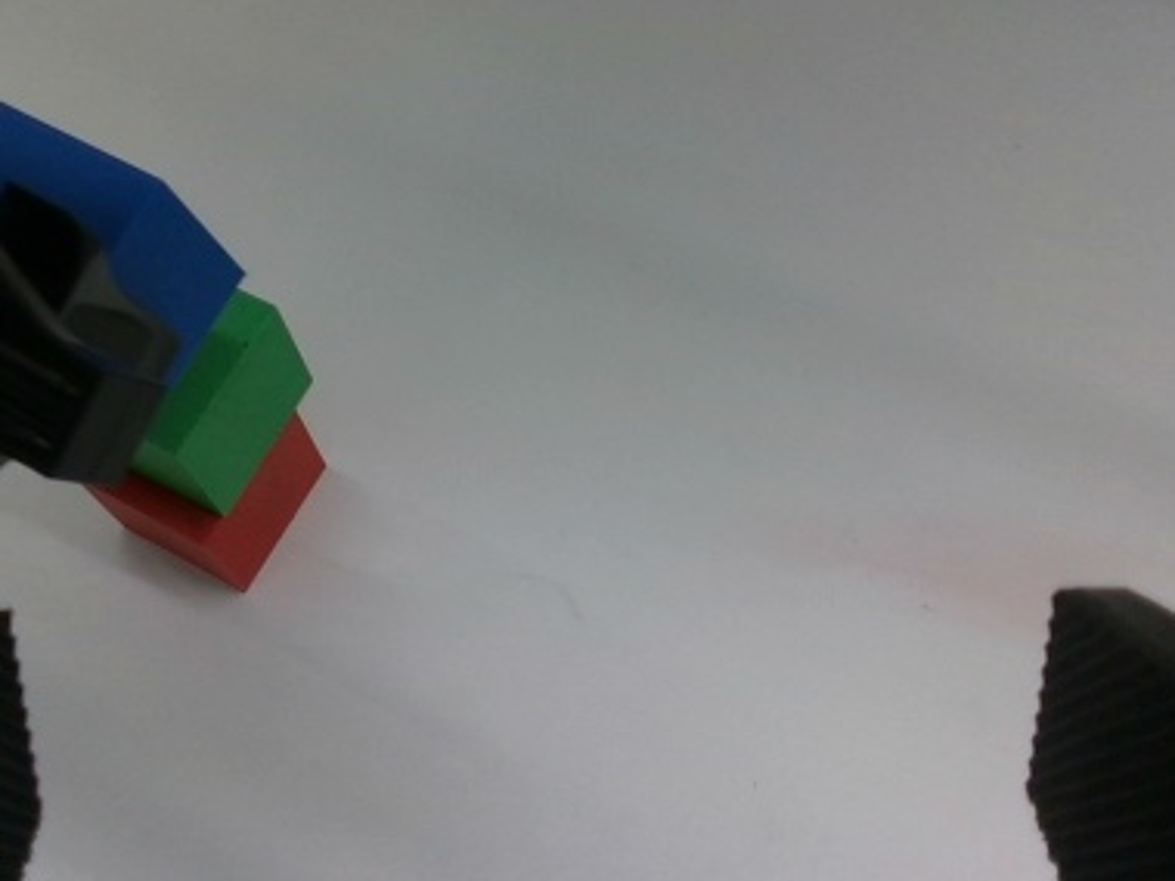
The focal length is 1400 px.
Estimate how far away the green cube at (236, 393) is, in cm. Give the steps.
Real span ~ 5.8 cm
Opposite edges: (176, 491), (282, 320)
Span in the image = sqrt((282 - 176)**2 + (491 - 320)**2) = 201 px
Depth = focal length * real span / span in the image = 1400 * 5.8 / 201 = 40.4 cm
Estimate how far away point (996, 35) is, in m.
0.540
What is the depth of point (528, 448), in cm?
47.5
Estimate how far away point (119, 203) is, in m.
0.311
